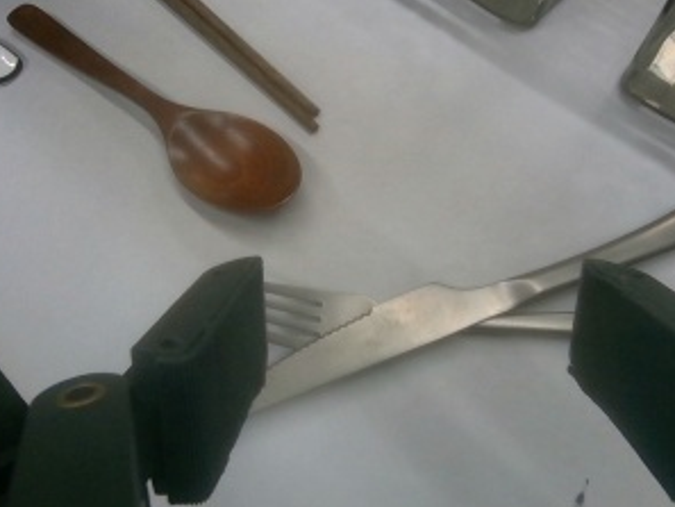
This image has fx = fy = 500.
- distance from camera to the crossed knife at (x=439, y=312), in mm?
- ~177 millimeters
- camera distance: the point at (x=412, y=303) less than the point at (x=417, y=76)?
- Yes
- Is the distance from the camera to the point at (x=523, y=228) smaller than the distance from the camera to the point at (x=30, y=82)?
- Yes
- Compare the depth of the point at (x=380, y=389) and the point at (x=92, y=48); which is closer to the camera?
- The point at (x=380, y=389)
